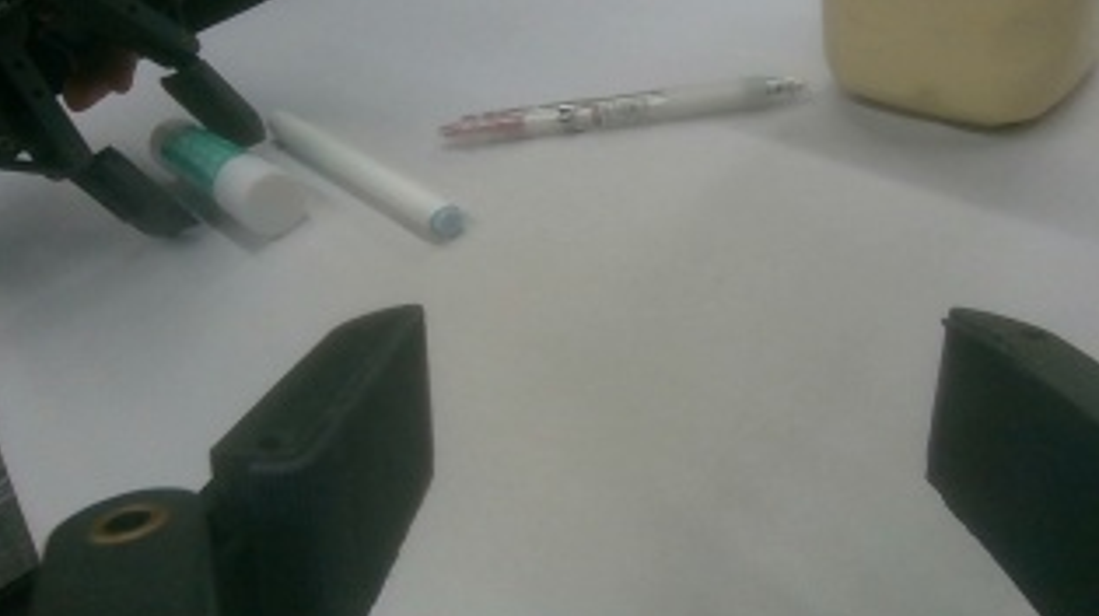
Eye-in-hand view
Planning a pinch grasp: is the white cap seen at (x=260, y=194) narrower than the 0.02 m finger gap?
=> No
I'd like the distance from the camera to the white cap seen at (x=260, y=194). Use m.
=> 0.286 m
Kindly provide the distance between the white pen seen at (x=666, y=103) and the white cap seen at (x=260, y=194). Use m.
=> 0.159 m
